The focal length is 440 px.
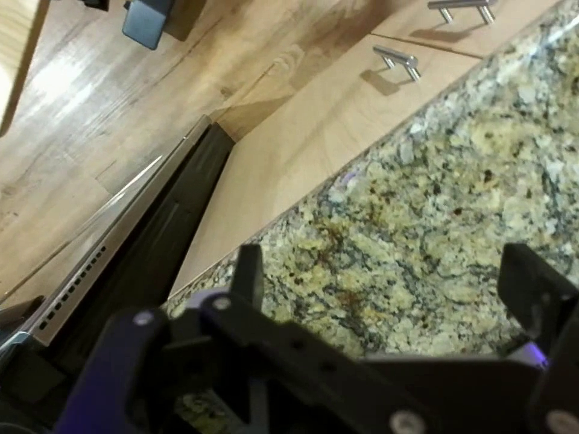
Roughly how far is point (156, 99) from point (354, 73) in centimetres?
61.2

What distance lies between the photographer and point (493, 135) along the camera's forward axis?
302mm

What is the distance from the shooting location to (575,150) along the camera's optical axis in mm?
307

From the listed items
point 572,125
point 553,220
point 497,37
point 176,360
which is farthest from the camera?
point 497,37

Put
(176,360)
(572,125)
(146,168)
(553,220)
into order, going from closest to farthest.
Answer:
(176,360) → (572,125) → (553,220) → (146,168)

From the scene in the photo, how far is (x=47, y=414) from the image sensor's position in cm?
32.7

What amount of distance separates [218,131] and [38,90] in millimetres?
477

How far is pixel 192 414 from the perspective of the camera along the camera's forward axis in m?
0.410

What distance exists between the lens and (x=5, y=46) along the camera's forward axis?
0.391m

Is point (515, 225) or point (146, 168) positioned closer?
point (515, 225)

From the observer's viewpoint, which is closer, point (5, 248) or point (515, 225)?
point (515, 225)

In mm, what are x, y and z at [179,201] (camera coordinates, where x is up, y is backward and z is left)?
(25, -699, 172)

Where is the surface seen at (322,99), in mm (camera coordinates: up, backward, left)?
(204, -768, -58)

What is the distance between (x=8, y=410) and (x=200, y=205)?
1.513 ft

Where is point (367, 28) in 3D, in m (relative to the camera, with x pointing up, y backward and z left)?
(0.464, -1.085, -0.193)

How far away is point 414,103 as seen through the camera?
0.435 meters

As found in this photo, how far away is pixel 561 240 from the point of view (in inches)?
13.21

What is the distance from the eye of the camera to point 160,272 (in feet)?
1.750

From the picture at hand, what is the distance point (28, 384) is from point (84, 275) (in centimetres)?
13.0

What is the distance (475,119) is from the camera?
11.72 inches

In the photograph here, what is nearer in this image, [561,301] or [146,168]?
[561,301]

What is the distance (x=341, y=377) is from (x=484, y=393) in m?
0.029

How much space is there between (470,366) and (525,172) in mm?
263
